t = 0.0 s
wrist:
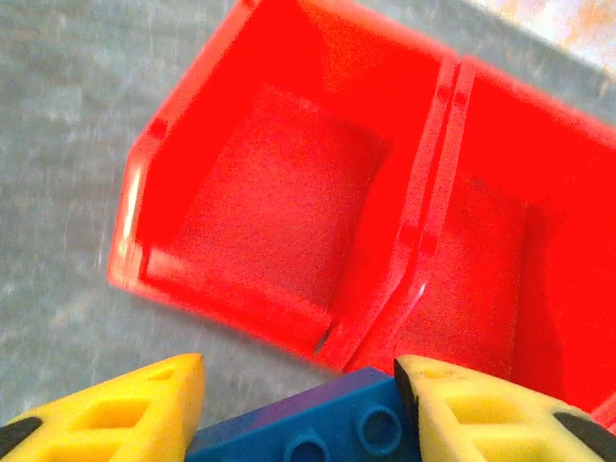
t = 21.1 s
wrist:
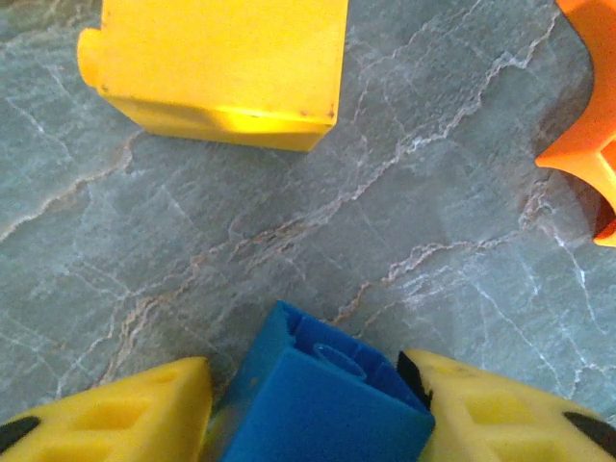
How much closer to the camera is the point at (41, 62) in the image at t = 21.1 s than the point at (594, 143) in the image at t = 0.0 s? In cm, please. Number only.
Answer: 13.7
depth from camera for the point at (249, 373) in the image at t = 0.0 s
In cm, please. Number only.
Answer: 20.1
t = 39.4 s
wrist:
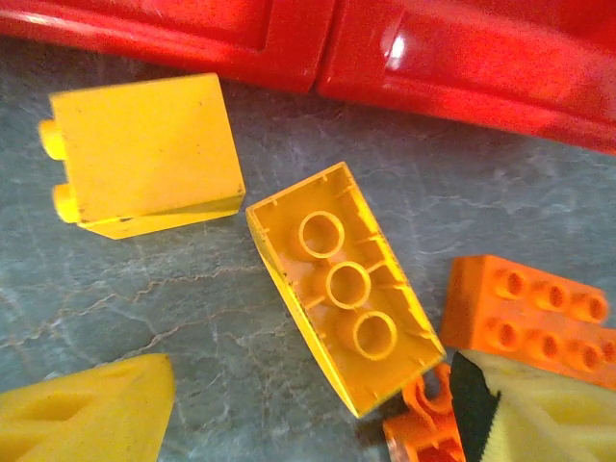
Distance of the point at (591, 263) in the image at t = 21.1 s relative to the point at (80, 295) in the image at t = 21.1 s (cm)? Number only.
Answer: 13.5
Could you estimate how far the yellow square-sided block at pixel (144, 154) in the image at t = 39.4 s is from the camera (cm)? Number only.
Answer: 8.9
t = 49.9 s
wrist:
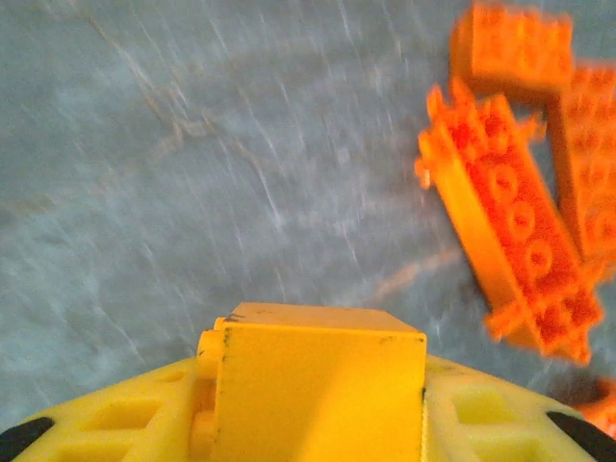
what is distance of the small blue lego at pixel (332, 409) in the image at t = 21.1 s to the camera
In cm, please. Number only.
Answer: 6.4
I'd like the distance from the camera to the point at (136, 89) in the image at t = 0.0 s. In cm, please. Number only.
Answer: 24.9
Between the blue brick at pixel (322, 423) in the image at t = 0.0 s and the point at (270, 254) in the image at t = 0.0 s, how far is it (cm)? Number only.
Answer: 15.0
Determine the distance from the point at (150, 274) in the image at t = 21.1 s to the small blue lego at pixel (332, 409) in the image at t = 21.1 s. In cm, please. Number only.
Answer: 5.3
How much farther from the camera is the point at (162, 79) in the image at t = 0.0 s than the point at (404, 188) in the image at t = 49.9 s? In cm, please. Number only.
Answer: 9.2
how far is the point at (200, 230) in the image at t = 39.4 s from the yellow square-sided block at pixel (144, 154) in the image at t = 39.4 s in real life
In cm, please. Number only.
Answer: 3.6
